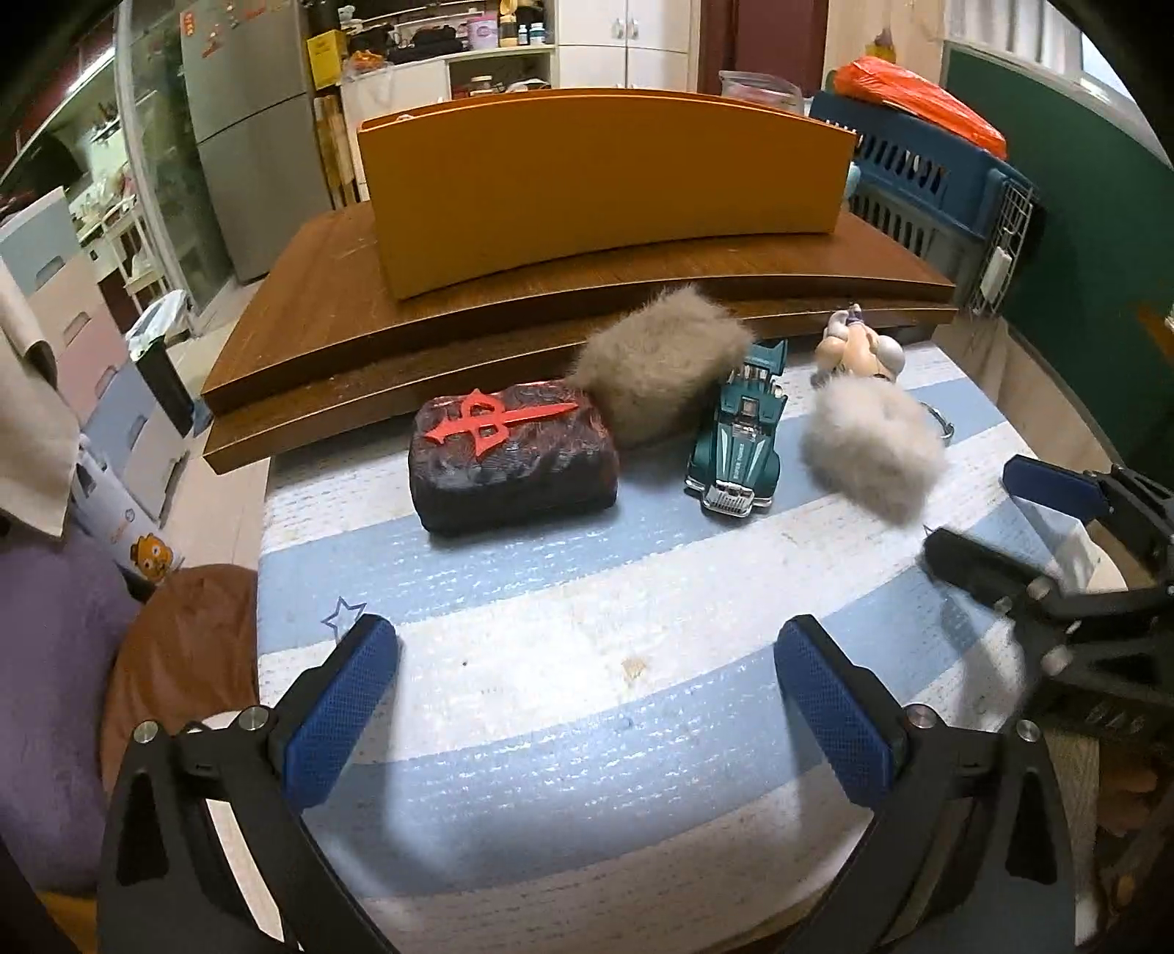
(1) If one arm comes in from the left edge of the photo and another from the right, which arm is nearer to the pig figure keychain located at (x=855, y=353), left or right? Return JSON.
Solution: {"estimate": "right"}
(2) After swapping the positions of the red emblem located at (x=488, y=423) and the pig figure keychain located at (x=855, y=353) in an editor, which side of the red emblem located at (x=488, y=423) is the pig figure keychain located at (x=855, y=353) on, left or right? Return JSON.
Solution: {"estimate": "left"}
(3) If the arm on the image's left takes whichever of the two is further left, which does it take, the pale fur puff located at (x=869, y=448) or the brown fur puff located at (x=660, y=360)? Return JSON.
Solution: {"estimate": "the brown fur puff"}
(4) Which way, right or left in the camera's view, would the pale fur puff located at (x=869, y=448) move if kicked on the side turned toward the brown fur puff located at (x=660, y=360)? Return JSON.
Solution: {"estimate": "right"}
